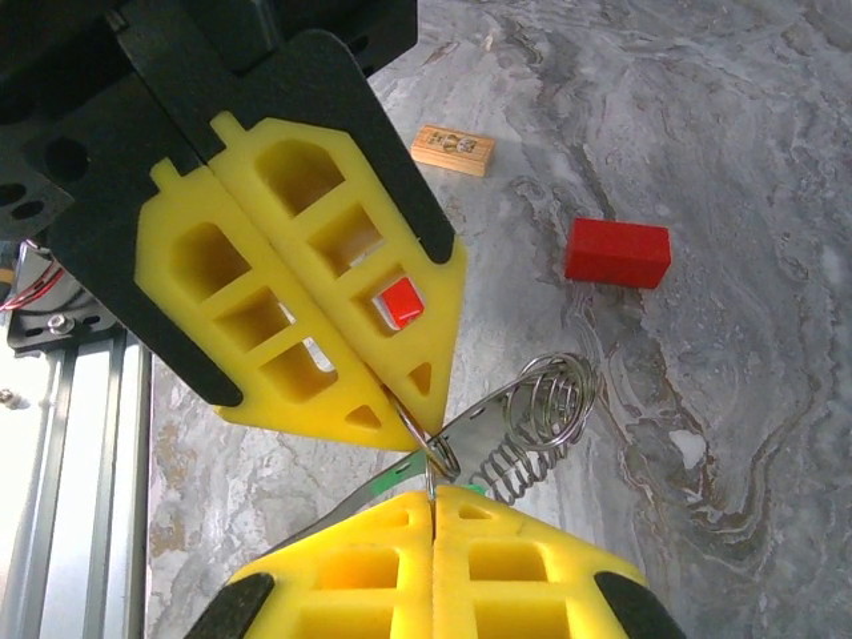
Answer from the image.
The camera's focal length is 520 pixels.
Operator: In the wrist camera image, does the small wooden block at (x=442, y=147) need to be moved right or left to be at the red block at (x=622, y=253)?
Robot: right
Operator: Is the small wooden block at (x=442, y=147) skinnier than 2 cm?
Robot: no
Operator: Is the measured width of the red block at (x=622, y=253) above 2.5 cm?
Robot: yes
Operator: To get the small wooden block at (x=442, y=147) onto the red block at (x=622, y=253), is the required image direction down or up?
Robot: down
